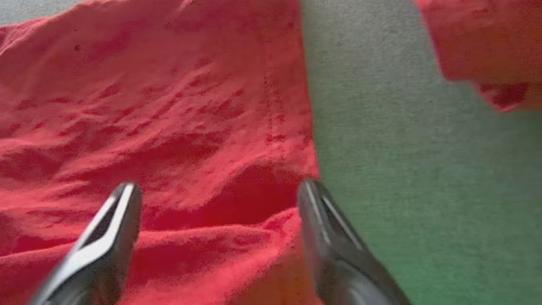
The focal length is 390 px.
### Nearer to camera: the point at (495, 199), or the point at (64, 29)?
the point at (495, 199)

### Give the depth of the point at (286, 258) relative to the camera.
0.122 m

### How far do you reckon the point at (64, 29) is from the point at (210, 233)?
0.144 m

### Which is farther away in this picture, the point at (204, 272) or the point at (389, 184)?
the point at (389, 184)

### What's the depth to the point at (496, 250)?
0.136 m

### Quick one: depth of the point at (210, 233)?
0.134 m

